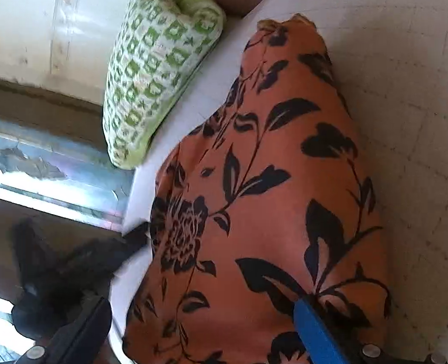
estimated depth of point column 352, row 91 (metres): 0.167
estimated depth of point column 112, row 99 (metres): 0.634
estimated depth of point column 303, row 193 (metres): 0.111
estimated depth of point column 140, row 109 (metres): 0.605
